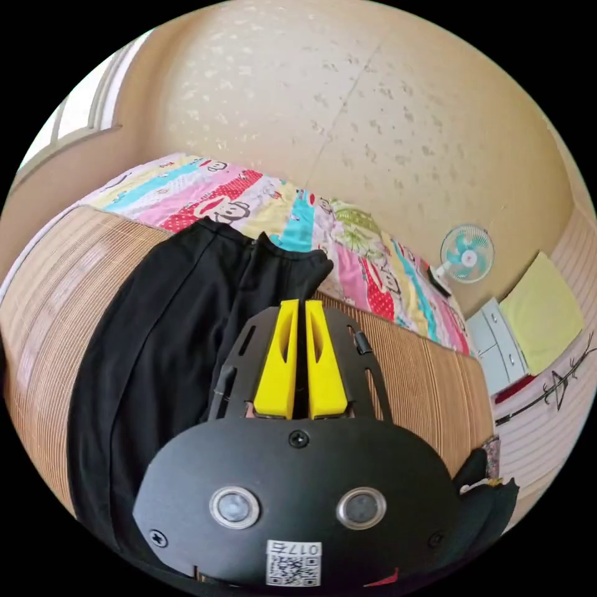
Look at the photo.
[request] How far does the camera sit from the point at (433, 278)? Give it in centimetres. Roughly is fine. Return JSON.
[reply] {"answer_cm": 90}
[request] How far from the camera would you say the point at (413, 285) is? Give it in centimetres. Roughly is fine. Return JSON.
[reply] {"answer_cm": 73}
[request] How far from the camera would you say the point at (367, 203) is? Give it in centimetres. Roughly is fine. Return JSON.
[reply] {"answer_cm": 88}
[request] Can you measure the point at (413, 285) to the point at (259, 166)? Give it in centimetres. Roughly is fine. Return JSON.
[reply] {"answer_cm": 104}
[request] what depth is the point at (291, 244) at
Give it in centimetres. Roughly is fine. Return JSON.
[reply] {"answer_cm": 51}
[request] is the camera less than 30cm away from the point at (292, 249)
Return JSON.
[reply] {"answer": false}
